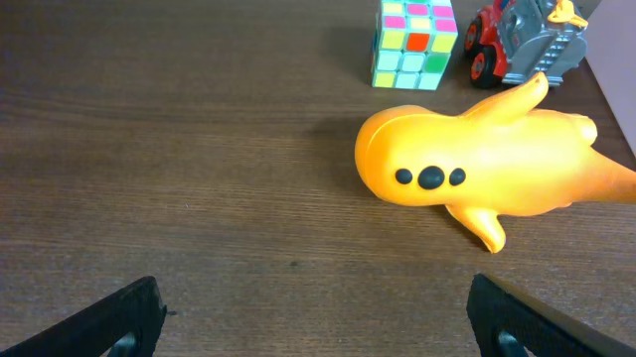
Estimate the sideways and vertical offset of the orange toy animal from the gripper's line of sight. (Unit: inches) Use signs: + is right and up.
(4, 0)

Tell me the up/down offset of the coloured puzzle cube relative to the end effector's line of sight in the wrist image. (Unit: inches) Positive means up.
3

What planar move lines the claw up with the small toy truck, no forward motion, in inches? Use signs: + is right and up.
(6, 2)

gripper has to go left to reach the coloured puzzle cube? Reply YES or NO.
NO.

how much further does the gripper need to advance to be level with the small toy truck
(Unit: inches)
7

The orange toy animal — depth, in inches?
7

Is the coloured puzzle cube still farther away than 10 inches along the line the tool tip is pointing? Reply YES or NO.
NO.

